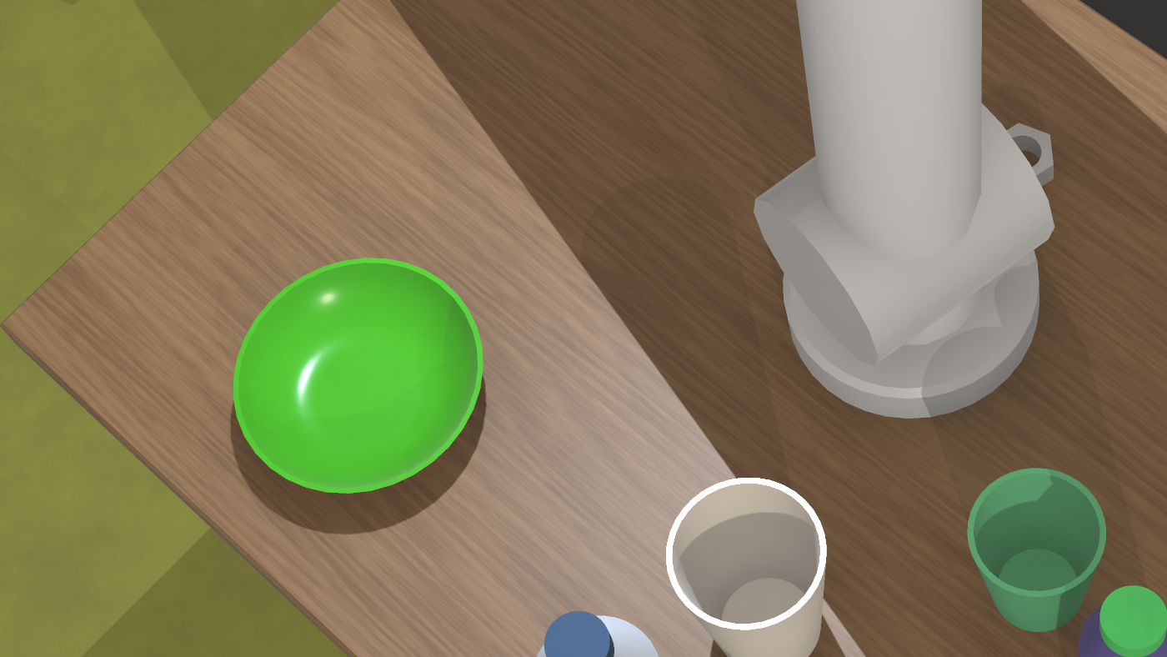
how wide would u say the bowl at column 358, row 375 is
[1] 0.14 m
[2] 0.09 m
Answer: 1
